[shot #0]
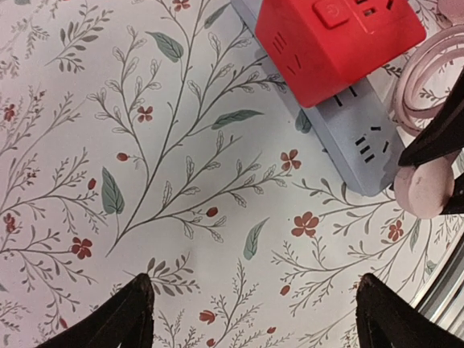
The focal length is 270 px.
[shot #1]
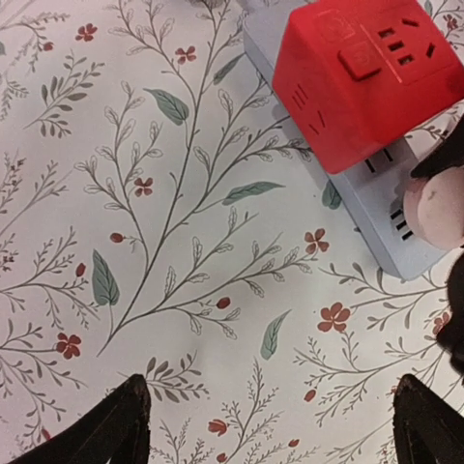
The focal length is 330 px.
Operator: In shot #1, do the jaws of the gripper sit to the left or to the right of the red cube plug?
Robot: Left.
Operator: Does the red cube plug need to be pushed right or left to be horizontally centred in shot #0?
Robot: Left.
